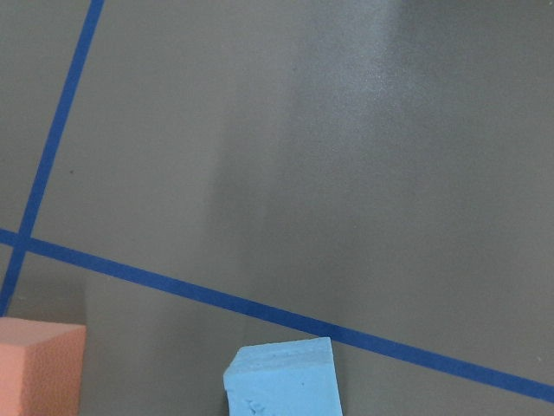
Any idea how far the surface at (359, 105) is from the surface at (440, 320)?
approx. 5.9 inches
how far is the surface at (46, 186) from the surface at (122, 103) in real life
approx. 3.2 inches
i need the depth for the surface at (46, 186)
approx. 11.2 inches
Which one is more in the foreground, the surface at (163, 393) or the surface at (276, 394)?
the surface at (276, 394)
